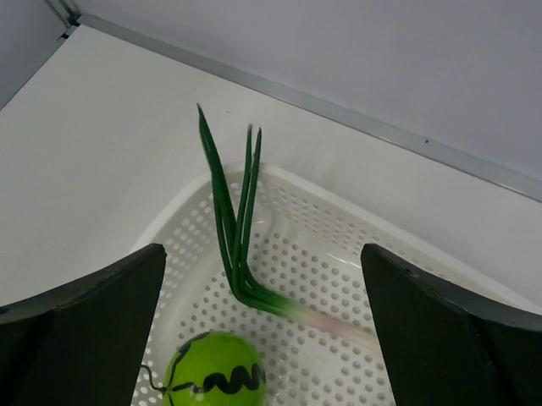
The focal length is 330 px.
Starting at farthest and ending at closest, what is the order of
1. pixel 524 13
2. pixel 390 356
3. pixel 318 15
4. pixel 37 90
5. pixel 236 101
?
pixel 37 90, pixel 236 101, pixel 318 15, pixel 524 13, pixel 390 356

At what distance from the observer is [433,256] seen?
25.0 centimetres

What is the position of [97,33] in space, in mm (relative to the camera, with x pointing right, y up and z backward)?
(-276, 276, -524)

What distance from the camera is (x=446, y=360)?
0.080 m

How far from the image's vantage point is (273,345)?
0.317 metres

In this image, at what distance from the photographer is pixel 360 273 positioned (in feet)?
1.083

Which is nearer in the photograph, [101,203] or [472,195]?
[472,195]

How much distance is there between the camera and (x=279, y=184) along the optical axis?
0.300 metres

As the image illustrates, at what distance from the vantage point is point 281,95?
432 mm

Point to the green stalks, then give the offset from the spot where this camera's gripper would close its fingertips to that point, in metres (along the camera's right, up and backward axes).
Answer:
[233, 228], offset (-0.031, -0.001, -0.158)

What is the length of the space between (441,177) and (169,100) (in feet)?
1.170

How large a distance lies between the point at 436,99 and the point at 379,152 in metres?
0.082

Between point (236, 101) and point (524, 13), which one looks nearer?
point (524, 13)

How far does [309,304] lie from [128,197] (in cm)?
25.1

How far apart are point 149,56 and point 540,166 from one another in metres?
0.512

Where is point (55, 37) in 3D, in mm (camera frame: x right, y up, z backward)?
(-381, 298, -580)

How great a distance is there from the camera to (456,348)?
0.076 metres

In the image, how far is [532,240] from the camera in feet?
1.066
